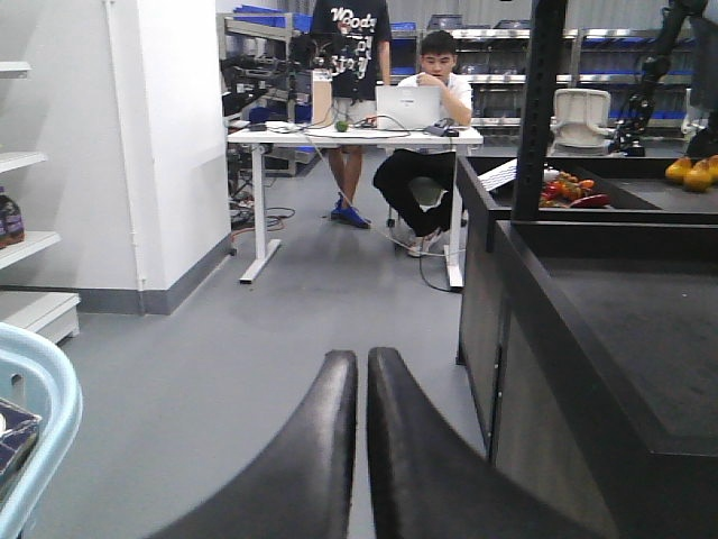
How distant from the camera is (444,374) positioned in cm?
198.9

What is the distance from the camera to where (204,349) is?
218.7 cm

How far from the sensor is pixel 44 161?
2.149 metres

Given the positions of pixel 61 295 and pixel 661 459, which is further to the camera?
pixel 61 295

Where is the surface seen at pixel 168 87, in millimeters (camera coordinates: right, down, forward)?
(-795, -698, 2376)

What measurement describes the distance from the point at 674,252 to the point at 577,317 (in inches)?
19.00

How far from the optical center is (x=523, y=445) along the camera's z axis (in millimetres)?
1039

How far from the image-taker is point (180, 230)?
8.446 ft

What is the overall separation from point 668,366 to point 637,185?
4.049 ft

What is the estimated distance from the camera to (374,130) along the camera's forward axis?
2.805 metres

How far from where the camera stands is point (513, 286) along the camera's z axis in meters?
0.986

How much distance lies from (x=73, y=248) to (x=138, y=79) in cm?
81.0

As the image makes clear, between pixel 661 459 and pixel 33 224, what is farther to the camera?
pixel 33 224

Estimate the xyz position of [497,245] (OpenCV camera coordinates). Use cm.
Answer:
(29.0, -1.2, 113.7)

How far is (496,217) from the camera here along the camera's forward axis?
1.238m

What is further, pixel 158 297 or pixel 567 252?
pixel 158 297

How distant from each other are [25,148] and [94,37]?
22.11 inches
